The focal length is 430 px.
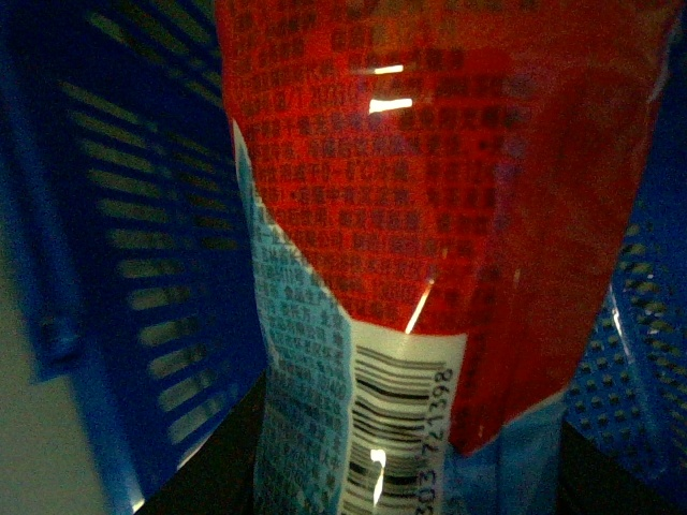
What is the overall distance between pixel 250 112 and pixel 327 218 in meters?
0.021

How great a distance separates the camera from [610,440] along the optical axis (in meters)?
0.377

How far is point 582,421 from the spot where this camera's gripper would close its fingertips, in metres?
0.370

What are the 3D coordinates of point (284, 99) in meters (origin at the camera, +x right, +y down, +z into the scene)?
(-0.009, -0.024, 0.063)

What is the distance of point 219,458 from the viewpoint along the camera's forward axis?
66 millimetres

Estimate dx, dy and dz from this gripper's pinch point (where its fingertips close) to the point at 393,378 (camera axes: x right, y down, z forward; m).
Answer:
(-0.001, -0.006, -0.041)

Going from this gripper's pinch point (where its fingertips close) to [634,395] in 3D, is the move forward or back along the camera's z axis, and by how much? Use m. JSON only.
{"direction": "forward", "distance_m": 0.271}

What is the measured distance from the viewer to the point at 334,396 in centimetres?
6.3

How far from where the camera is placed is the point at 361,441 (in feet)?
0.200

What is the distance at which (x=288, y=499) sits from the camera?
2.65 inches

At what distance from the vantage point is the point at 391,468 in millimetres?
60

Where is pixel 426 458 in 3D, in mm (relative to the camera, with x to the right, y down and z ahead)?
(12, 28, 61)

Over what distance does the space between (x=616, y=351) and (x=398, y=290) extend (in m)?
0.401

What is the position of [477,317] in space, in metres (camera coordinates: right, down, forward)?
(0.019, 0.008, 0.060)

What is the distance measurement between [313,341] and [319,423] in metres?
0.012

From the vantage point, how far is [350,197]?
6.1 centimetres

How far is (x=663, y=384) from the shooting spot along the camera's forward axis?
13.89 inches

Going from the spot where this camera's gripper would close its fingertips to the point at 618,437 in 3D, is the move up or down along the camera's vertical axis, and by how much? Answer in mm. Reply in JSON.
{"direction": "down", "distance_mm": 133}

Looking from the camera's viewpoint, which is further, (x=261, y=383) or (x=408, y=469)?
(x=261, y=383)

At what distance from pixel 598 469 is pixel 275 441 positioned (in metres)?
0.051

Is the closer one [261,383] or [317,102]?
[317,102]

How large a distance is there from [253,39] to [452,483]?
0.236 ft

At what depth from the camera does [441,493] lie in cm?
6.1

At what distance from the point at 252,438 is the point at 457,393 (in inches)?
1.34
